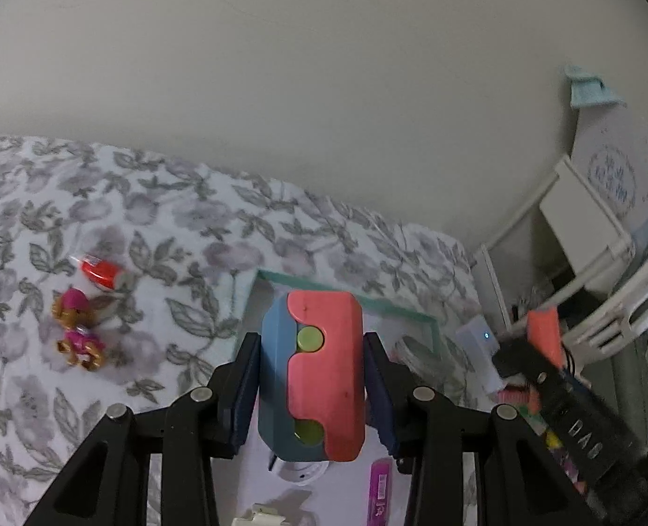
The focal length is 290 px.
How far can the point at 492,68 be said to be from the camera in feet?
0.98

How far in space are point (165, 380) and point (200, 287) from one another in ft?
0.35

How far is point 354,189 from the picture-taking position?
0.46 meters

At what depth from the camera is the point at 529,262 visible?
0.62 metres

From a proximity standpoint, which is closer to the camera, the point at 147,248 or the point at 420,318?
the point at 147,248

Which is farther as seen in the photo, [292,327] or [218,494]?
[218,494]

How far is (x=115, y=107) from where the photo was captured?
12.68 inches

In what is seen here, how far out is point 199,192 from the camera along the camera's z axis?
360 mm

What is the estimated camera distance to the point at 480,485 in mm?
51

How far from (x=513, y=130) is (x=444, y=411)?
19.45 inches

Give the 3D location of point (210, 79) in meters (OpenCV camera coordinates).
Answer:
(-0.154, -0.259, 0.321)

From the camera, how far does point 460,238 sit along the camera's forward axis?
55.3 cm

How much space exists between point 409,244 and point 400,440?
421 millimetres

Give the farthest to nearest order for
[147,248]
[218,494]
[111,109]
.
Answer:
[111,109] > [147,248] > [218,494]

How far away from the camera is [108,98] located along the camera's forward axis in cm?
30.9

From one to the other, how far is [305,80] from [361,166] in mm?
160

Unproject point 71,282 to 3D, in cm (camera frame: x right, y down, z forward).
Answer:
(-27.1, 2.0, 22.2)

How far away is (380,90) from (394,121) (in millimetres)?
53

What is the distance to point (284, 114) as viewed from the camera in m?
0.37

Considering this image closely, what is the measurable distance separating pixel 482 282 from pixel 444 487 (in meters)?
0.59

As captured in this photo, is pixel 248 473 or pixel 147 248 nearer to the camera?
pixel 248 473

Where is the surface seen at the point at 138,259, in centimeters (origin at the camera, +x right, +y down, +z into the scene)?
(-20.5, -0.4, 27.2)

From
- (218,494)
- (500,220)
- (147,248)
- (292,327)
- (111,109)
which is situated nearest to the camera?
(292,327)
